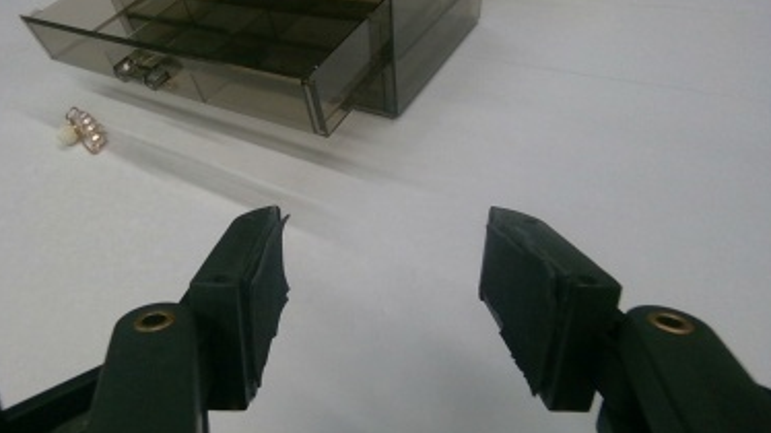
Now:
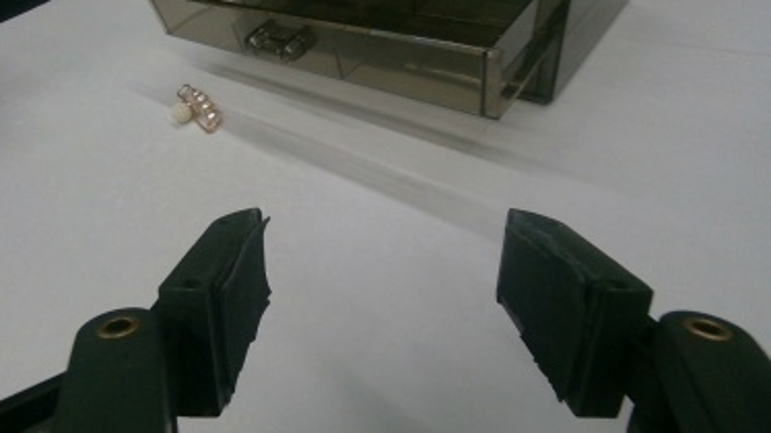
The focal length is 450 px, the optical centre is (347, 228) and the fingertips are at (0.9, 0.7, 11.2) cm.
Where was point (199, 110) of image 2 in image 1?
[85, 133]
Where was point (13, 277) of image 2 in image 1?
out of view
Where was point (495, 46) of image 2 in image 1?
[310, 77]
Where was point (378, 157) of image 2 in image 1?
[244, 172]
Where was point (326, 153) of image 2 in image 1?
[199, 170]
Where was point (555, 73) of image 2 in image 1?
[395, 90]
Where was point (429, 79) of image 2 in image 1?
[285, 97]
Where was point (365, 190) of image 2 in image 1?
[229, 203]
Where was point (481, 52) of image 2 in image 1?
[299, 82]
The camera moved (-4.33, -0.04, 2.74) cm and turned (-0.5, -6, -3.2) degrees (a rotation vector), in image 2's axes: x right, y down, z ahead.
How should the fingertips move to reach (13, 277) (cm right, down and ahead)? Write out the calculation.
Match in image 1: out of view, so can't triangulate
Estimated depth ~ 20.8 cm
Right of the camera ~ -15.6 cm
Down from the camera ~ 2.3 cm
From the fingertips = (right, down, depth) - fingertips = (-15.6, 2.3, 20.8) - (0.9, 0.7, 11.2) = (-16.5, 1.6, 9.6) cm
Between the fingers? no
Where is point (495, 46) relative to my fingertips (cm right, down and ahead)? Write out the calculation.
Match in image 1: (310, 77)
Lens distortion: small
Corrected for the turn = (310, 77) rotated by (0.5, 6, 3.2) degrees = (366, 72)
Parallax in x = 366 - 495 = -129 px
Pixels from centre = 366 - 347 = 19 px
Depth = (focal length * move right - pixels from centre * move ahead) / parallax = (450 * (-4.33) - 19 * 2.74) / (-129) = (-1948.5 - 52.06) / (-129) = -2000.56 / (-129) = 15.5 cm
Right of the camera = (x - centre x) * depth / focal length = (495 - 347) * 15.5 / 450 = 5.1 cm
Down from the camera = (y - centre y) * depth / focal length = (46 - 228) * 15.5 / 450 = -6.3 cm
From the fingertips = (right, down, depth) - fingertips = (5.1, -6.3, 15.5) - (0.9, 0.7, 11.2) = (4.2, -7.0, 4.3) cm
Between the fingers? no
